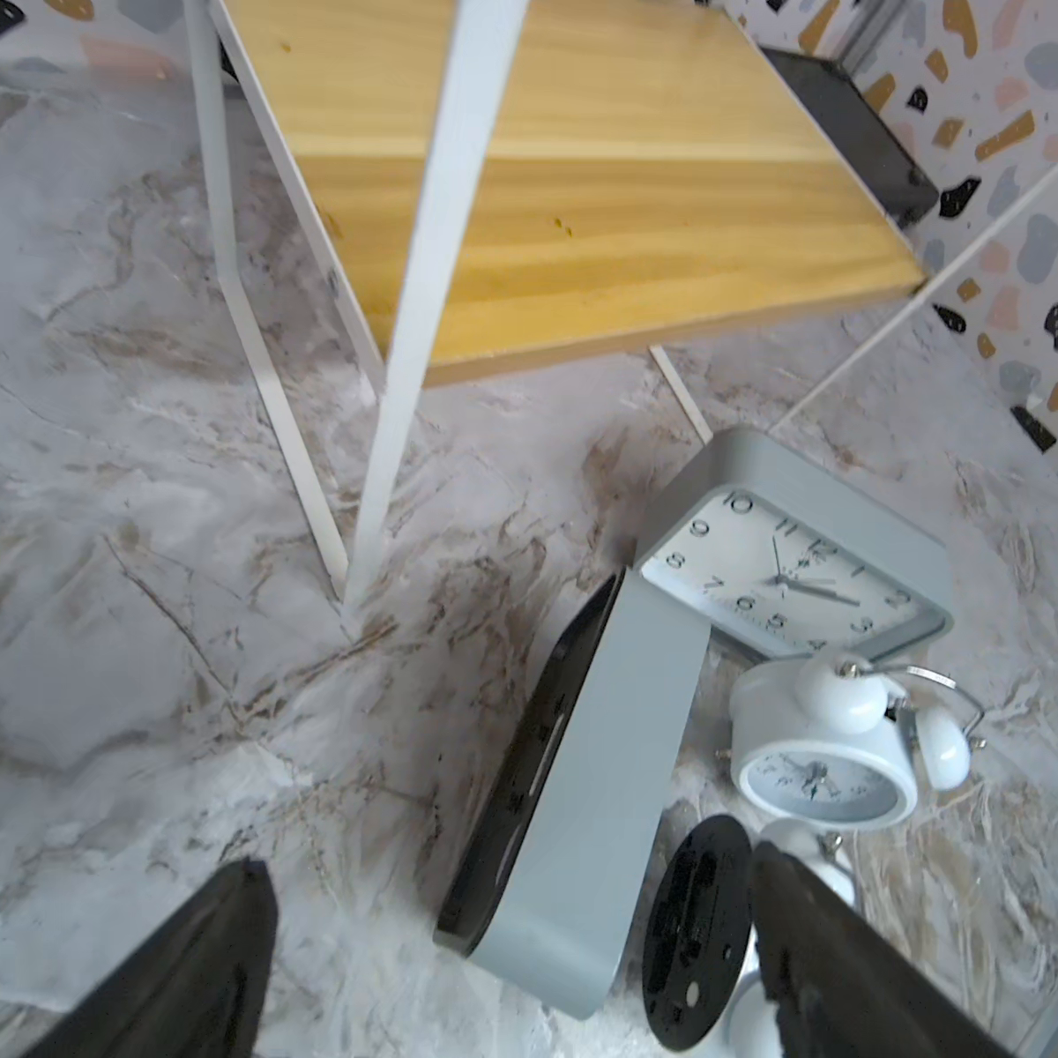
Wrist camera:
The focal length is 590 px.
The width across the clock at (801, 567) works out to 15.3cm.
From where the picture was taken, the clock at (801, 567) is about 30.9cm away.
